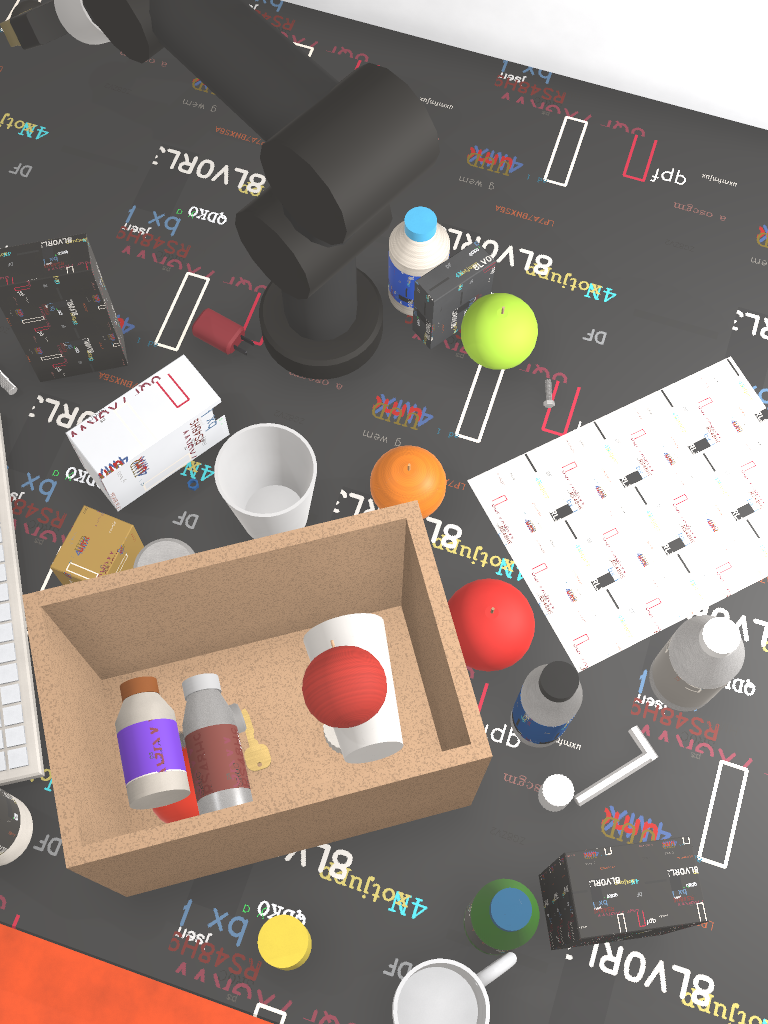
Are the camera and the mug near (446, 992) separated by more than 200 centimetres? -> No
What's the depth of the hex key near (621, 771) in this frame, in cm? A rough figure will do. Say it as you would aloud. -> One hundred eight centimetres
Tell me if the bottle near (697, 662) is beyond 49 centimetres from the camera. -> Yes
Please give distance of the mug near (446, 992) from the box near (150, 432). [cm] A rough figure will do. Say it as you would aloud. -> Fifty-four centimetres
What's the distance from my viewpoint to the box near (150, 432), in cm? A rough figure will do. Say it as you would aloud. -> One hundred thirteen centimetres
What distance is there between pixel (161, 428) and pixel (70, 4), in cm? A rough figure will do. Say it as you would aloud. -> Thirty-nine centimetres
